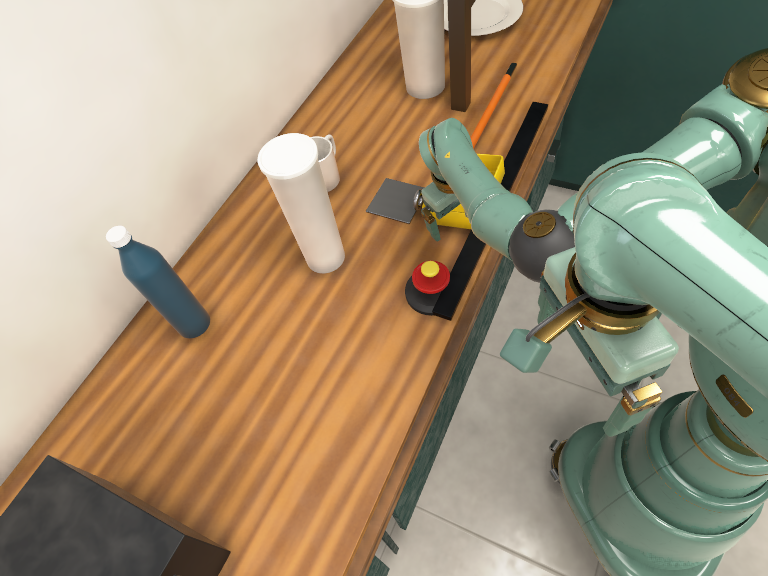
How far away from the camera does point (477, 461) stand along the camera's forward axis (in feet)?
5.852

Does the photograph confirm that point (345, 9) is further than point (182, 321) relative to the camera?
Yes

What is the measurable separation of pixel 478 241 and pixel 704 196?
821 mm

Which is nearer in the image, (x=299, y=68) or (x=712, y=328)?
(x=712, y=328)

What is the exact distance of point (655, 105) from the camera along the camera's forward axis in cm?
184.5

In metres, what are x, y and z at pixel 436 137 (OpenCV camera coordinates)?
(0.083, -0.237, 0.839)

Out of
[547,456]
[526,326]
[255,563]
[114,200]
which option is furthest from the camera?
[526,326]

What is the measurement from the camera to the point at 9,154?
0.809 m

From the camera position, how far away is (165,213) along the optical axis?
112.9 cm

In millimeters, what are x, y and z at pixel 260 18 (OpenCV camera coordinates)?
(-282, -615, 1214)

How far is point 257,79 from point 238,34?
0.118m

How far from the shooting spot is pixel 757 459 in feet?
3.010

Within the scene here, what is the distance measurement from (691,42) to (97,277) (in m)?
1.772

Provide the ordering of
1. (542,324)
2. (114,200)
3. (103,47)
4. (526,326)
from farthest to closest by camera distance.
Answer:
(526,326) > (114,200) > (103,47) > (542,324)

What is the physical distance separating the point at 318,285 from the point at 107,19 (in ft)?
1.950

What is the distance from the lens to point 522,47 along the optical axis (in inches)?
57.92

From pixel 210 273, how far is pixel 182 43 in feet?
1.528

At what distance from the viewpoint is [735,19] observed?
153.2 cm

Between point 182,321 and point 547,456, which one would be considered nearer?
point 182,321

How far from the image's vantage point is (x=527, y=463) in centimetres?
175.9

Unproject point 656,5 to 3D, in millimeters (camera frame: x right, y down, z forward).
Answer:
(816, -845, 1593)

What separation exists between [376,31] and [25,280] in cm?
119.6

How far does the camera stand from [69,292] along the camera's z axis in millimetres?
975
